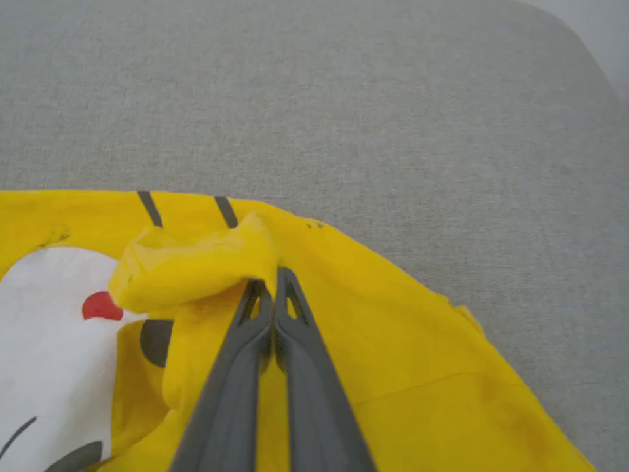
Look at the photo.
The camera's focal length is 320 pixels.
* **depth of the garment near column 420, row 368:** 0.178 m.
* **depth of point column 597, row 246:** 0.232 m.
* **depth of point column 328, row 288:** 0.181 m.
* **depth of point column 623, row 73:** 0.618 m.
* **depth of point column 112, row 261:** 0.159 m.
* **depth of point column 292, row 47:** 0.263 m.
